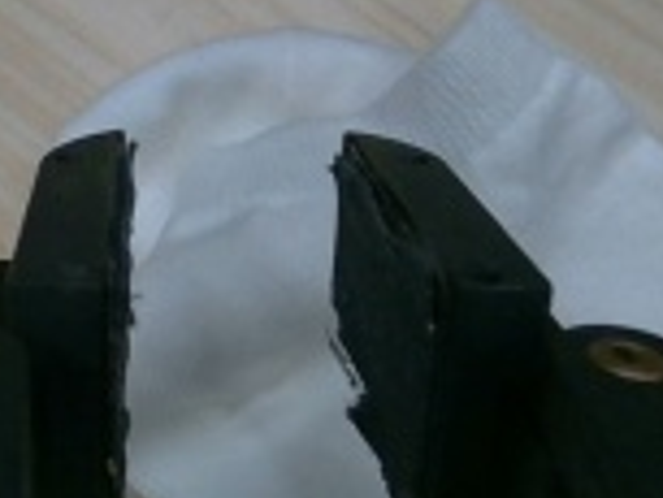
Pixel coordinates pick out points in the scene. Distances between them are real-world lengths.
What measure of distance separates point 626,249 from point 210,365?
6.7 cm

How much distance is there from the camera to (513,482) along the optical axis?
8.1 cm

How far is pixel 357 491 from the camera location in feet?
0.454

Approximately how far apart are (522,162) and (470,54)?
0.018 metres

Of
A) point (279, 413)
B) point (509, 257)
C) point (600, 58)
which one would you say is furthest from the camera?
point (600, 58)

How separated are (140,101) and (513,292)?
0.095 meters

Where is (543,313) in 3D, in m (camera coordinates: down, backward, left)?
(0.005, -0.078, -0.016)

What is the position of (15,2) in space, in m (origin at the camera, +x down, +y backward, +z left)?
(-0.049, -0.176, 0.062)

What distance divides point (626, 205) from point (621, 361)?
8.6 centimetres

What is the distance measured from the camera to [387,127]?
0.152 m

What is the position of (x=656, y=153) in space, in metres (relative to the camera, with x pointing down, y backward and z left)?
(-0.016, -0.160, -0.050)

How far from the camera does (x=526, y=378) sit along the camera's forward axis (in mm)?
79

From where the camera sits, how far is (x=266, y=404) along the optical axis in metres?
0.143

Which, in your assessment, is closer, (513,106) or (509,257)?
(509,257)

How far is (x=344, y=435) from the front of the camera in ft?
0.466

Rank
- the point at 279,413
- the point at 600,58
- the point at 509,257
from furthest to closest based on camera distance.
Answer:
the point at 600,58
the point at 279,413
the point at 509,257

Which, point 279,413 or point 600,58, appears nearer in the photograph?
point 279,413

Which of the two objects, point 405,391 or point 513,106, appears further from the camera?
point 513,106

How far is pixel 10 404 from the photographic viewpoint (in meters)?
0.063

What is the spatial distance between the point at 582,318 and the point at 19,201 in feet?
0.310

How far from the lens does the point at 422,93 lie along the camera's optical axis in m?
0.148

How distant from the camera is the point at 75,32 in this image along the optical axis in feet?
0.574
